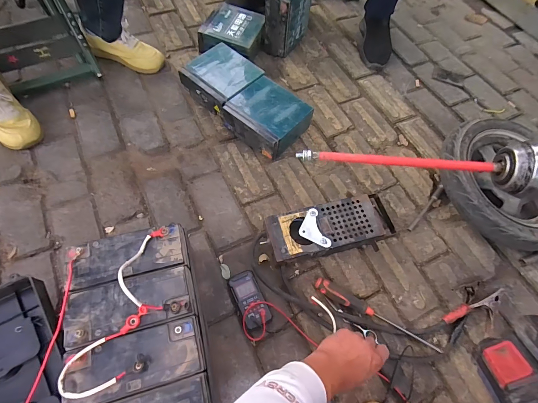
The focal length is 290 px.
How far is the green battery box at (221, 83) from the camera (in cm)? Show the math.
Edge pixels: (240, 54), (195, 100)
Actual size ~ 18.5 cm
Size in pixels = sqrt((240 - 195)**2 + (100 - 54)**2) = 64 px
Depth = focal length * actual size / size in pixels = 290 * 18.5 / 64 = 83.8 cm
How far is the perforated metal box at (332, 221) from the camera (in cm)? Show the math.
Edge pixels: (271, 245), (390, 218)
Actual size ~ 27.9 cm
Size in pixels = sqrt((390 - 271)**2 + (245 - 218)**2) = 122 px
Depth = focal length * actual size / size in pixels = 290 * 27.9 / 122 = 66.3 cm
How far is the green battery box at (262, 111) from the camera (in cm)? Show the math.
Edge pixels: (240, 91), (293, 143)
Actual size ~ 20.2 cm
Size in pixels = sqrt((293 - 240)**2 + (143 - 91)**2) = 74 px
Depth = focal length * actual size / size in pixels = 290 * 20.2 / 74 = 79.2 cm
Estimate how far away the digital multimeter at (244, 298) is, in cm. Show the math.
Edge pixels: (237, 274), (261, 326)
Actual size ~ 11.9 cm
Size in pixels = sqrt((261 - 237)**2 + (326 - 274)**2) = 57 px
Depth = focal length * actual size / size in pixels = 290 * 11.9 / 57 = 60.5 cm
